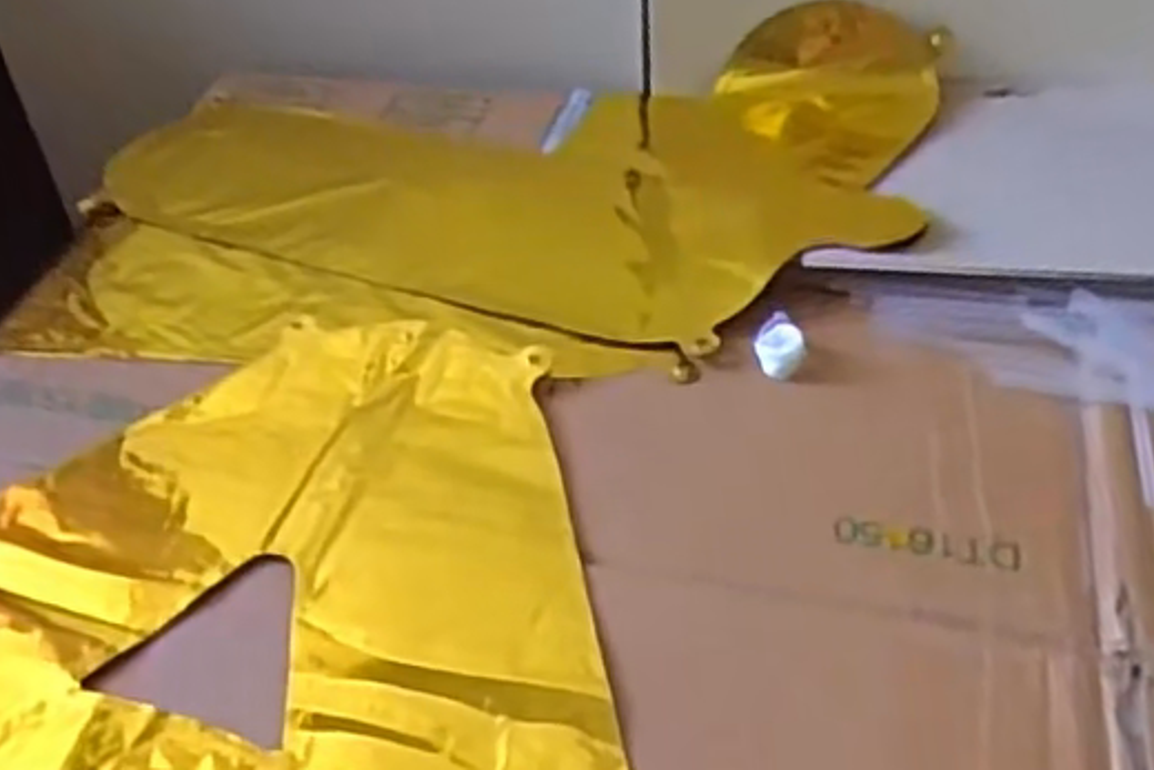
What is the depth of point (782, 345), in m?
0.51
